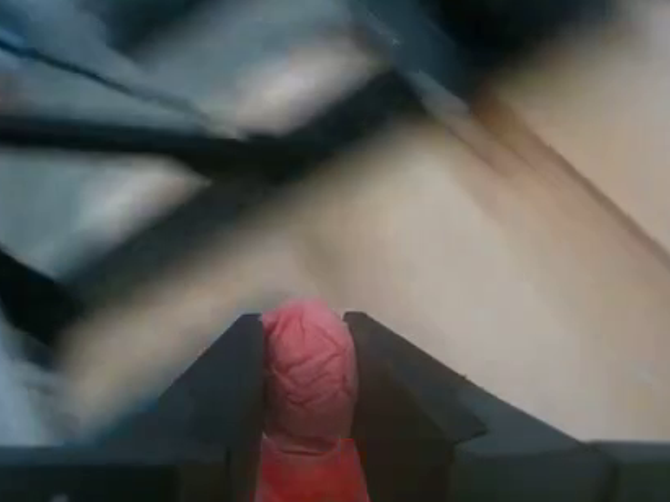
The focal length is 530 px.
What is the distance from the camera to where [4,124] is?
0.27 meters

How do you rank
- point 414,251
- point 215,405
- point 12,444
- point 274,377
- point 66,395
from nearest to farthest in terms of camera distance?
1. point 215,405
2. point 274,377
3. point 414,251
4. point 12,444
5. point 66,395

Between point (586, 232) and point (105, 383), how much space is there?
0.28 metres

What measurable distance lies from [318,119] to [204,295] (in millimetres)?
130

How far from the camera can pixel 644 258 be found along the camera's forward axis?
0.22 metres

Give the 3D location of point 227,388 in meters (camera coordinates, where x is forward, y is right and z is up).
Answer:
(0.070, -0.015, -0.019)

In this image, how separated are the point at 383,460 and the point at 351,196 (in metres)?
0.24

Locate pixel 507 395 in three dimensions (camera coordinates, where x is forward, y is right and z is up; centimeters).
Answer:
(21.0, 6.4, -5.4)

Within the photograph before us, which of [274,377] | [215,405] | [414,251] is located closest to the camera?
[215,405]

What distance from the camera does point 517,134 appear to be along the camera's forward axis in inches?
11.07

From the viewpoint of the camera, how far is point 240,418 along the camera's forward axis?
0.07 meters

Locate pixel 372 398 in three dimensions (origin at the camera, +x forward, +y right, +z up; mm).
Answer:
(87, 6, -24)

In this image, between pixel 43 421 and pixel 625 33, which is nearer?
pixel 625 33

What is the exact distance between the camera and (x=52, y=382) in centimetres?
34.4

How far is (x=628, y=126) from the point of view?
254 millimetres

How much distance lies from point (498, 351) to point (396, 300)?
5.3 cm

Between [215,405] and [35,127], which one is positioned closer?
[215,405]

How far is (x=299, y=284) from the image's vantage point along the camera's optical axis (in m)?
0.29

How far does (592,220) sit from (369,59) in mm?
183

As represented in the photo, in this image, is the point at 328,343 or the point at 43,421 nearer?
the point at 328,343

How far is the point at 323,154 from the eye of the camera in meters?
0.33

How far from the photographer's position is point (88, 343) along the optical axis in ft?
1.16
